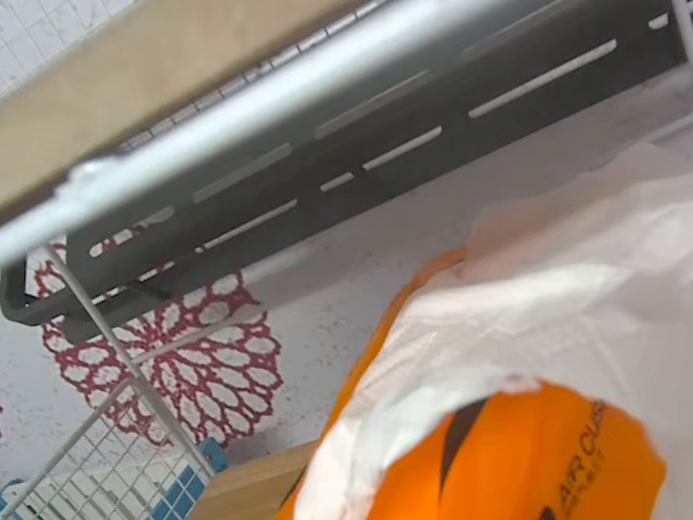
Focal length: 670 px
[INFO] camera-to-spot at pixel 97,207 distance (meters): 0.079
[INFO] depth of the spot at pixel 282,363 (meters): 0.562
[INFO] the spot at pixel 202,440 depth beyond the spot at pixel 0,20 (meters): 0.129
[INFO] the spot at pixel 309,419 depth from viewpoint (meters): 0.580
